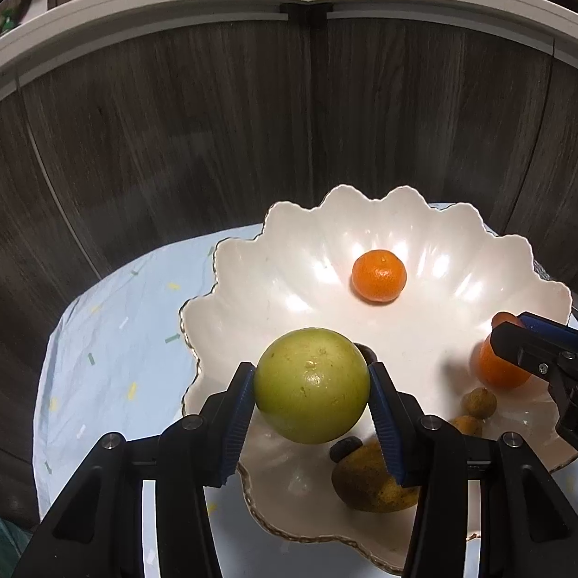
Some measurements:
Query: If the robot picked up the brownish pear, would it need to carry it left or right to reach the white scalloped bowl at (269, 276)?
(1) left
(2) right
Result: (1) left
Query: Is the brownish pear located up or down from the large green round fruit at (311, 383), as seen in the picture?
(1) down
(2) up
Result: (1) down
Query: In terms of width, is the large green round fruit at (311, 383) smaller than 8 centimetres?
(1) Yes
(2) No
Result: (1) Yes
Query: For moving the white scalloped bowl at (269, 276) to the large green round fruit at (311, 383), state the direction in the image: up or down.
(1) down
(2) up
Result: (1) down
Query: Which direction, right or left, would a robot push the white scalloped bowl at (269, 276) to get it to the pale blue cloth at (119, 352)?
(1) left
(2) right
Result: (1) left
